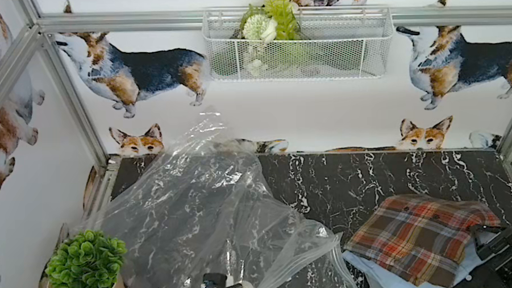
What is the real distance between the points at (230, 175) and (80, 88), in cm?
43.8
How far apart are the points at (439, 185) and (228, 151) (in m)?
0.61
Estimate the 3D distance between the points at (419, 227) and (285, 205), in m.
0.36
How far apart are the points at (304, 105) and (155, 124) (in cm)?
42.7
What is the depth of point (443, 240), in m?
0.84
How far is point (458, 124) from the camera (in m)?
1.22
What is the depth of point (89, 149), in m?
1.21
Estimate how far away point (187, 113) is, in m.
1.14
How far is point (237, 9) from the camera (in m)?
0.91
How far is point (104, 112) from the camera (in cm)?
114.9
